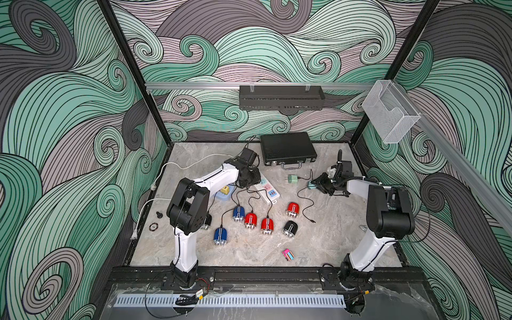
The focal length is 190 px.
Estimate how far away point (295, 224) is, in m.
0.87
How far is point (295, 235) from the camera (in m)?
0.85
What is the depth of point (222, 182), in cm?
61.2
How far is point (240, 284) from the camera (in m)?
0.74
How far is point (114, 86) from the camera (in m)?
0.79
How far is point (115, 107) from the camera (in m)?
0.79
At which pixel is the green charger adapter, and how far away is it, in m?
(291, 178), 1.031 m
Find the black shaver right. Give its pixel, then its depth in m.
(290, 228), 0.853 m
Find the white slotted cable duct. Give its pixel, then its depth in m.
(120, 300), 0.708 m
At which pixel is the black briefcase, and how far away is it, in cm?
(288, 155), 107.1 cm
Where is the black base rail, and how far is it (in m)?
(278, 279), 0.763 m
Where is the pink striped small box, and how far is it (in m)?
(287, 254), 0.785 m
